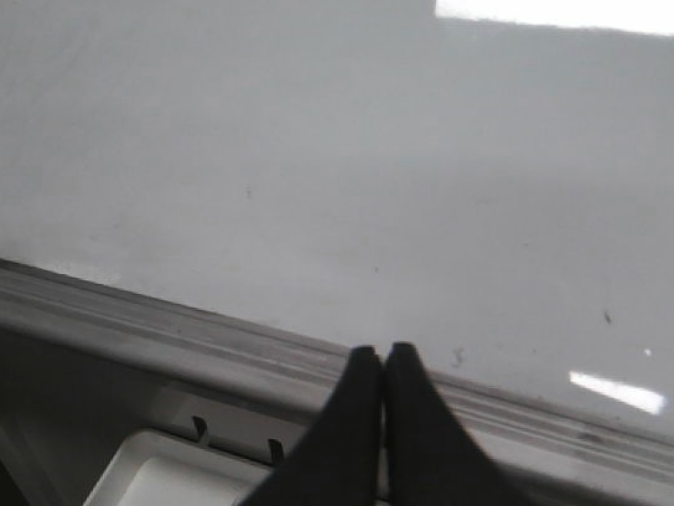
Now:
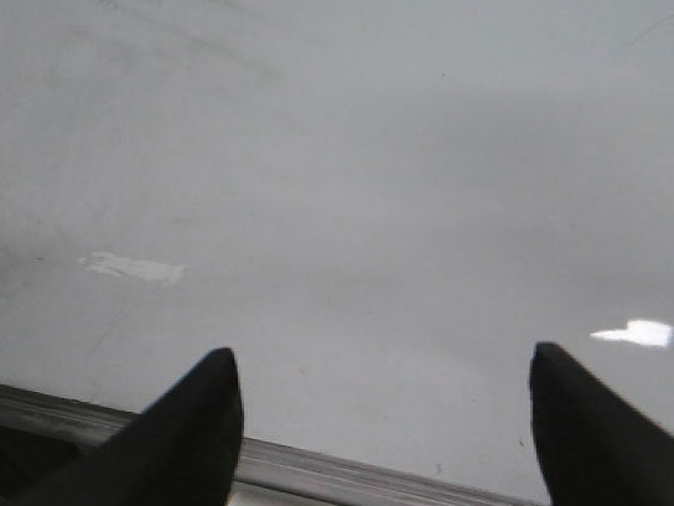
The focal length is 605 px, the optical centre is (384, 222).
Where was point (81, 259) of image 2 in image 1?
out of view
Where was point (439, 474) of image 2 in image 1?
[453, 362]
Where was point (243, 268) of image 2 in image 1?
[177, 35]
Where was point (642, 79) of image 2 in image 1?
out of view
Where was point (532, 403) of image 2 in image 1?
on the gripper
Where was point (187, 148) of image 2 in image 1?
out of view
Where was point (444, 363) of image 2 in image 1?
[478, 186]
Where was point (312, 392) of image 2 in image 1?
[261, 224]
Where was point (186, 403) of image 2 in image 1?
on the gripper
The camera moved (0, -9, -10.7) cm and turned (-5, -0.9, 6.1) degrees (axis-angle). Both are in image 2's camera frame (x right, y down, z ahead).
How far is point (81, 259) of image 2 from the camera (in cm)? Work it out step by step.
Match in image 1: out of view, so can't triangulate
Depth ≈ 31.4 cm
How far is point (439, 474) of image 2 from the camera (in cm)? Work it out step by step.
Match in image 1: (453, 362)
Lens distortion: small
Without the rotation = (453, 362) rotated by (5, 0.9, -6.1) degrees = (473, 299)
Parallax in y = 299 - 474 = -175 px
Pixels from centre = 299 - 222 = 77 px
Depth = (focal length · move down - pixels from centre · move ahead) / parallax = (605 · (-9) - 77 · (-10.7)) / (-175) = (-5445 - (-823.9)) / (-175) = -4621.1 / (-175) = 26.4 cm
